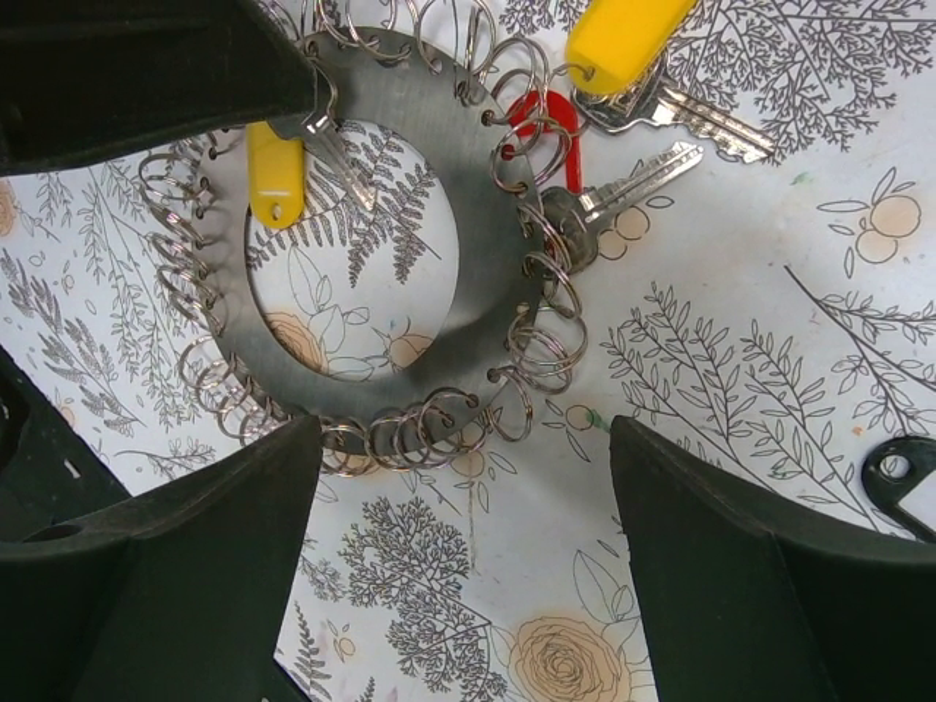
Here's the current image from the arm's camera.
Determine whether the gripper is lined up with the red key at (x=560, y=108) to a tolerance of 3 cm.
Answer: no
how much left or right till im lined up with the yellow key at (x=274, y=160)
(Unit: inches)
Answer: left: 2.5 in
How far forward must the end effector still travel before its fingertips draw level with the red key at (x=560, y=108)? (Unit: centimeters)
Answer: 7.3 cm
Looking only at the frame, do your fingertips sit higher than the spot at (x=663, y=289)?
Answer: no
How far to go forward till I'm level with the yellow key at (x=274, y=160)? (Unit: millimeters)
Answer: 93 mm
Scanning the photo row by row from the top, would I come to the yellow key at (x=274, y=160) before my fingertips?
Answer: yes
